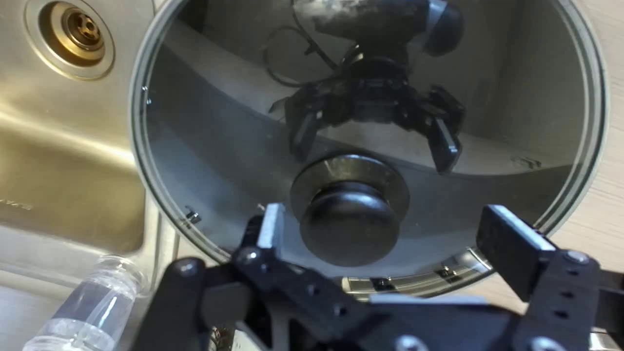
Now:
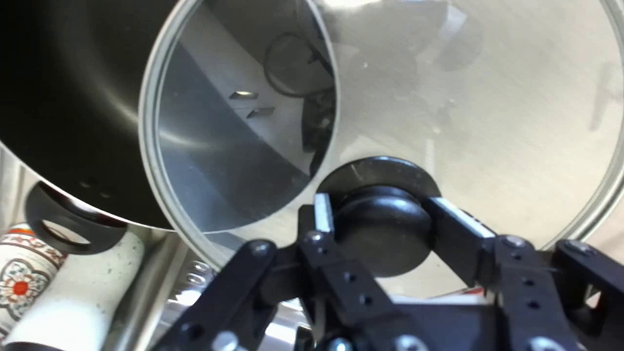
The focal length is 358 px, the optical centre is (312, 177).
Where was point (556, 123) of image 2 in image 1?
out of view
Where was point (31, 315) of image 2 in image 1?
out of view
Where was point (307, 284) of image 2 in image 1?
on the gripper
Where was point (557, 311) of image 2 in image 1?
on the gripper
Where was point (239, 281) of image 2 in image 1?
on the gripper
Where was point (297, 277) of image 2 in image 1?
on the gripper
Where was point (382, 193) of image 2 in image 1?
moved
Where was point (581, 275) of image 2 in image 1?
on the gripper
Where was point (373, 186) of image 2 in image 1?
moved
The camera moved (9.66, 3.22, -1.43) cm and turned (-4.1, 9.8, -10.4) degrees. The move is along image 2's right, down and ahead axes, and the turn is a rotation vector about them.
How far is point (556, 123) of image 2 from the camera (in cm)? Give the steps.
In image 1: out of view, so can't triangulate
Depth ~ 33.2 cm
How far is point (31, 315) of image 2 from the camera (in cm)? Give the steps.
In image 1: out of view, so can't triangulate
Depth ~ 35.4 cm
